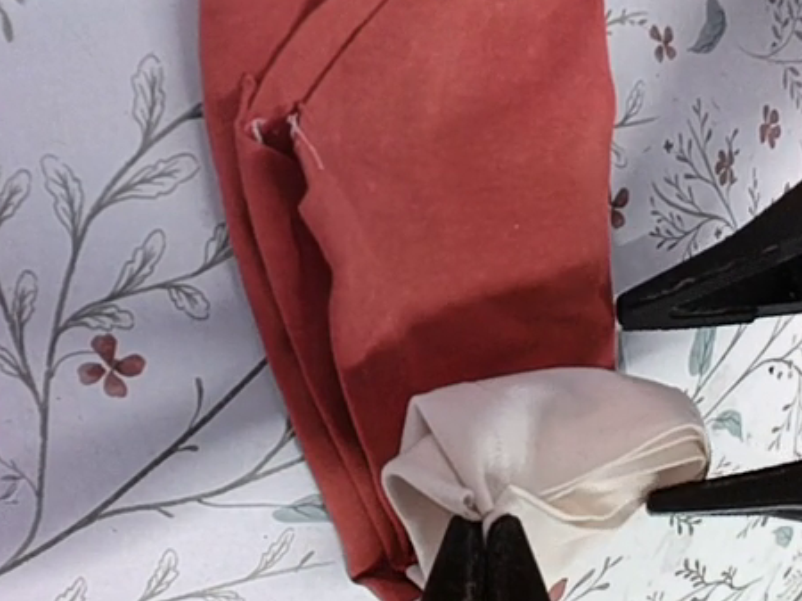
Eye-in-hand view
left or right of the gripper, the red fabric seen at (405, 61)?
Should be left.
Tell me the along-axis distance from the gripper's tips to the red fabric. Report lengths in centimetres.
Approx. 5.4 cm.
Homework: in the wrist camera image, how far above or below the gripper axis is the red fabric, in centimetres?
Moving 6.8 cm up aligns it.
